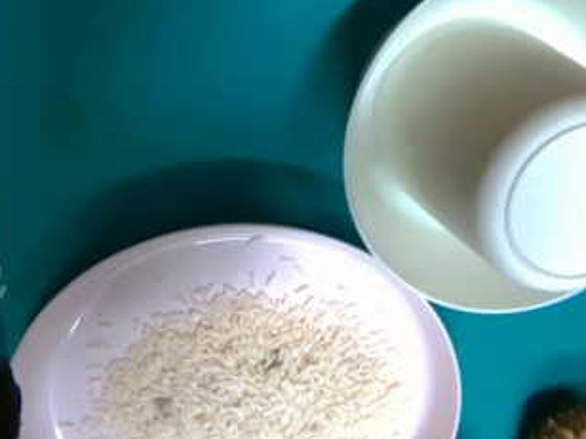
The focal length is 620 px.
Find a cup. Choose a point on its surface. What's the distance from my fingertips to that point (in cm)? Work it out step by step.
Where the fingertips would meet: at (309, 389), depth ≈ 9.5 cm
Cup: at (527, 152), depth ≈ 15.3 cm
Ahead = object depth - fingertip depth = 15.3 - 9.5 = 5.8 cm
Right of the fingertips ≈ 5.4 cm
Down from the fingertips ≈ -3.8 cm
Total distance = √(ahead² + right² + down²) = √(5.8² + 5.4² + (-3.8)²) = 8.8 cm
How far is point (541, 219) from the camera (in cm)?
15.8
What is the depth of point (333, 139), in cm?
23.8
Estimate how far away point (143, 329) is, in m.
0.242
